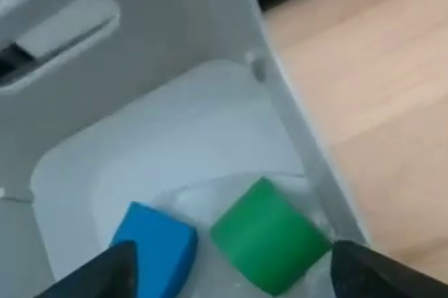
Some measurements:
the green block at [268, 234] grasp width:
0.036 metres
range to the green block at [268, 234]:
0.151 metres
